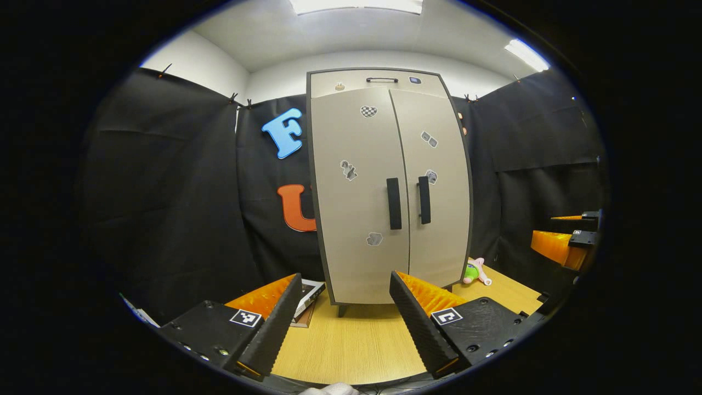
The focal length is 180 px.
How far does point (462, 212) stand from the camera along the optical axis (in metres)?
0.46

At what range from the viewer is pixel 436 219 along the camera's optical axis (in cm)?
46.0

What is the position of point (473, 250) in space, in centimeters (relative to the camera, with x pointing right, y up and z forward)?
(86.1, -39.8, 95.8)

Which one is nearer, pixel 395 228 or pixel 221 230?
pixel 395 228

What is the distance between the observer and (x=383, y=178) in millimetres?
444

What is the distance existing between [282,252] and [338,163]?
0.78m

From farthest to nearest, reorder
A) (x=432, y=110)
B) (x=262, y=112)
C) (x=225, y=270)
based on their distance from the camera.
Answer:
(x=262, y=112)
(x=225, y=270)
(x=432, y=110)

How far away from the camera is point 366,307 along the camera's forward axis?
25.12 inches

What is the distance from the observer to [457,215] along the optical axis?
1.520 feet

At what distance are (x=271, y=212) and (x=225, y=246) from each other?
36.2 centimetres

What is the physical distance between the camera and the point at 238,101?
0.83m

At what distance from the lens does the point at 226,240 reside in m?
0.76

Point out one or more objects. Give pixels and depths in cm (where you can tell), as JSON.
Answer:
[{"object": "wooden table", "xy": [356, 345]}, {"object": "plush toy", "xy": [476, 271], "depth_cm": 60.0}, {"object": "shoe cabinet", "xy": [384, 192], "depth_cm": 44.8}]

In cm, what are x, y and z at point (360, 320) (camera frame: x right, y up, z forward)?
(4.2, -54.8, 54.7)

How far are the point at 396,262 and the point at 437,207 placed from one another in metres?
0.22

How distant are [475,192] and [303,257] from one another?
119.0 cm

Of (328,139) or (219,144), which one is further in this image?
(219,144)

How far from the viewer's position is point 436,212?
45.7cm
